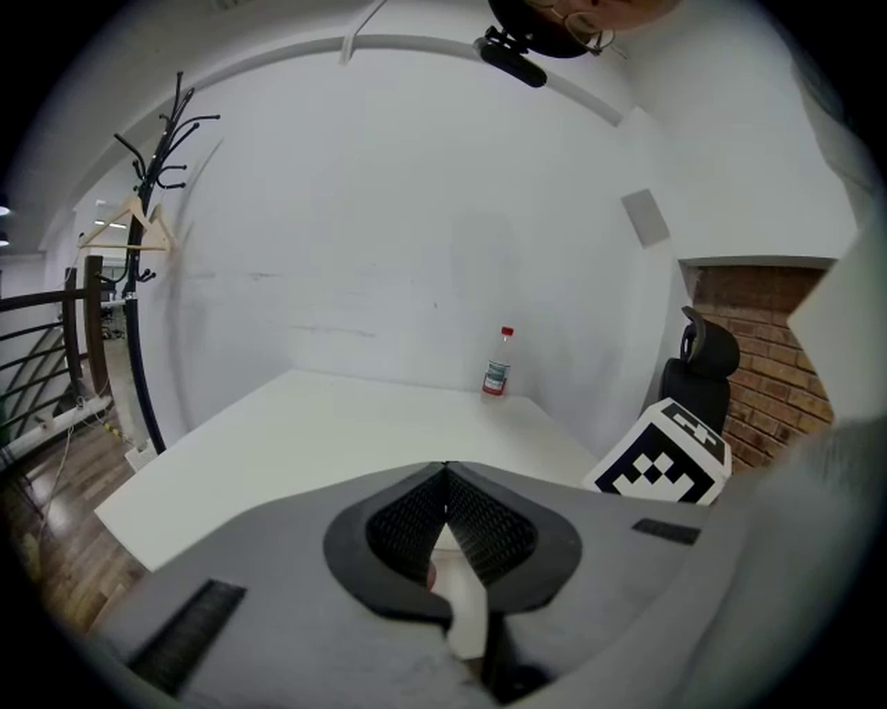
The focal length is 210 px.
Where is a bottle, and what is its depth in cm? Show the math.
Pixel: (501, 366)
Opposite edges: (492, 393), (508, 327)
Size in pixels = sqrt((508 - 492)**2 + (393 - 327)**2) = 68 px
Actual size ~ 19.5 cm
Depth = focal length * actual size / size in pixels = 210 * 19.5 / 68 = 60.2 cm
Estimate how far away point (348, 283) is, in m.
0.592
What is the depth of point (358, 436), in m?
0.374
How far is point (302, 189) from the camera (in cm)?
50.6
